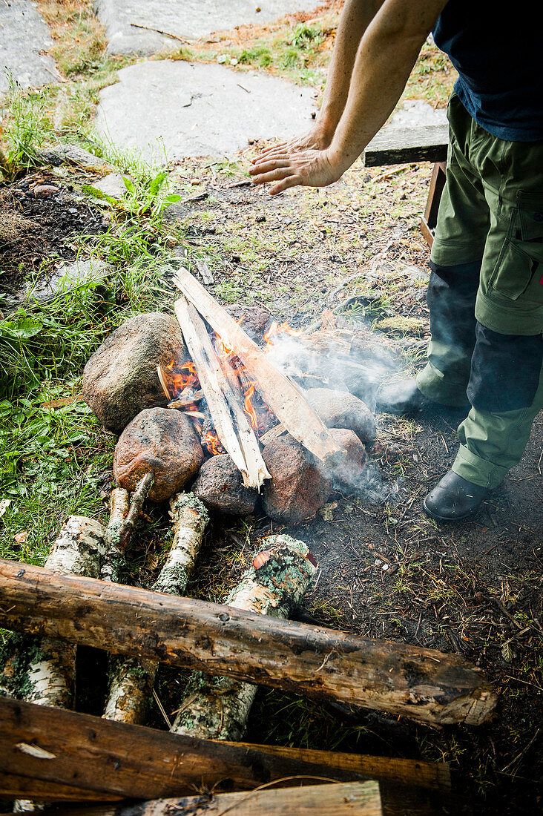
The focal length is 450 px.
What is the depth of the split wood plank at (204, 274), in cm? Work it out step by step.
Edge pixels: (199, 260), (210, 284)
Physical span ≈ 25.7 cm
Span in the image = √((210 − 199)² + (284 − 260)²) = 26 px
Depth = focal length × physical span / span in the image = 450 × 25.7 / 26 = 444.8 cm
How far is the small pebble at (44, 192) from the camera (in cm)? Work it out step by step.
Edge pixels: (33, 192), (59, 188)
Physical span ≈ 27.4 cm
Span in the image = √((59 − 33)² + (192 − 188)²) = 26 px
Depth = focal length × physical span / span in the image = 450 × 27.4 / 26 = 474.2 cm
